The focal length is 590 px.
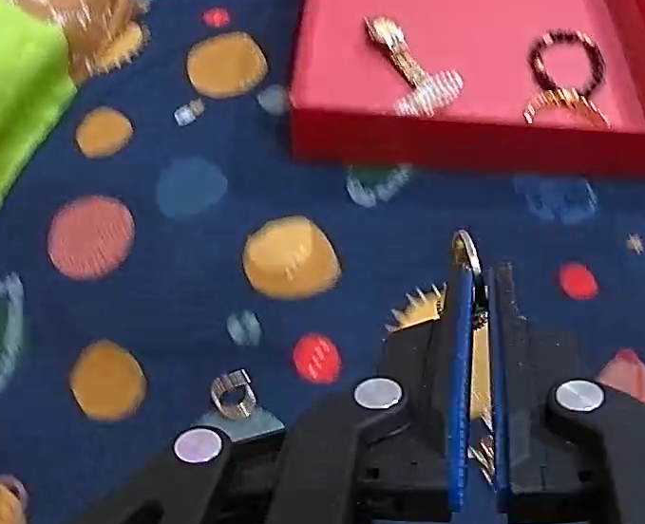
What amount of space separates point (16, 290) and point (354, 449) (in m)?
0.25

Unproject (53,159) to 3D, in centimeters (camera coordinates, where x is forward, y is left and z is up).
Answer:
(32.3, 16.4, 5.1)

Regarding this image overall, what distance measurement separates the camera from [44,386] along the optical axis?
24.6 centimetres

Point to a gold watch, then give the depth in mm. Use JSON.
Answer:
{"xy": [406, 63], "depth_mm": 354}

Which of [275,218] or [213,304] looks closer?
[213,304]

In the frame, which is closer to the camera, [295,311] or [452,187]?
[295,311]

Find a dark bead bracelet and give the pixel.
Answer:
(567, 65)

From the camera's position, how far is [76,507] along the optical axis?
21.8 cm

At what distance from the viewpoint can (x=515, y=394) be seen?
0.08 metres

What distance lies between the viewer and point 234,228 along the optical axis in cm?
29.9

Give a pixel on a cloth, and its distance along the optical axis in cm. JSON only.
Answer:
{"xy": [181, 322], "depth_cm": 26.8}

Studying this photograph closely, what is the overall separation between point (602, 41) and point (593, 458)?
39.8 centimetres

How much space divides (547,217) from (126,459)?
0.24 m

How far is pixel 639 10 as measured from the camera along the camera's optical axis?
34.5cm

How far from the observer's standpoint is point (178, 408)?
0.24m

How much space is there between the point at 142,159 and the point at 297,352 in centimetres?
14.7

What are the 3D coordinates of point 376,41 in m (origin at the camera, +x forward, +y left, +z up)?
(0.357, -0.032, 0.142)

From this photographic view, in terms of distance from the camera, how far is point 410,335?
4.05 inches

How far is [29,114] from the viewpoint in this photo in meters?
0.32

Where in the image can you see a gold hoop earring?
[465, 243]

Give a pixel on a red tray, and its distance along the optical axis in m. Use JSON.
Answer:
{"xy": [480, 146], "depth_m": 0.299}

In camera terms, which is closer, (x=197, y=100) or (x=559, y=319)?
(x=559, y=319)
